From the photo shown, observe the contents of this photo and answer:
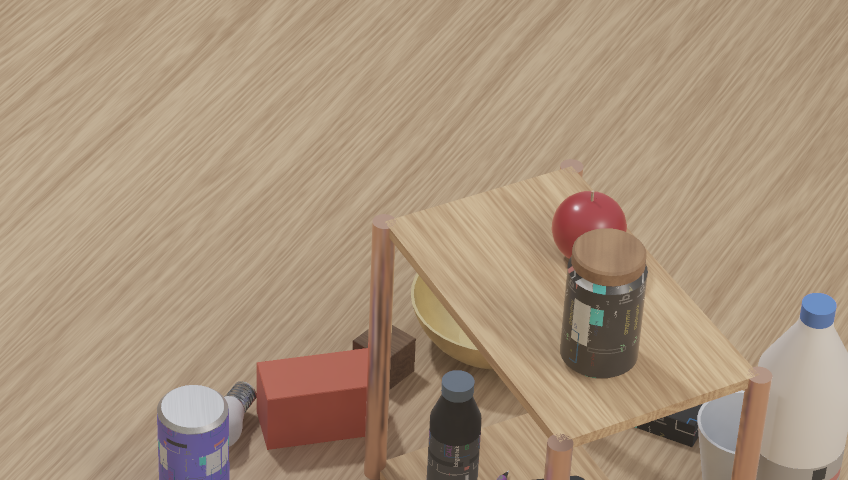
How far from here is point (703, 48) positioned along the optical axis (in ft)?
10.511

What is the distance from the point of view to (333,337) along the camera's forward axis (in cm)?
277.9

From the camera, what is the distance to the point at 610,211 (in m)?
2.366

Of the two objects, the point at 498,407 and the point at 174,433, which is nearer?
the point at 174,433

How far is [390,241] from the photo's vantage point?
2437mm

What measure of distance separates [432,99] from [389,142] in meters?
0.096

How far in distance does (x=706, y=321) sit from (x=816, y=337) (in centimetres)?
10.3

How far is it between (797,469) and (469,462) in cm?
31.0

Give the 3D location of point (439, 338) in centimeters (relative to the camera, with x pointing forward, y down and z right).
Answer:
(270.0, 9.8, 1.5)

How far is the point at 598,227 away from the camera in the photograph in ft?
7.733

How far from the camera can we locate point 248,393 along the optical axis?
104.80 inches

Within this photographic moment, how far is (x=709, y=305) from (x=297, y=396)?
1.590 feet

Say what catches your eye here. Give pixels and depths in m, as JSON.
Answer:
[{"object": "box", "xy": [312, 398], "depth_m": 2.617}, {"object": "bottle", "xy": [806, 398], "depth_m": 2.381}]

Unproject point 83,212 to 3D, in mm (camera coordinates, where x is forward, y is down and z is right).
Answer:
(2921, -29, -365)

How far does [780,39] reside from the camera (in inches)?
126.94

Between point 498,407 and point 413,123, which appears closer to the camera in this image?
point 498,407

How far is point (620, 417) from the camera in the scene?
224.5 cm
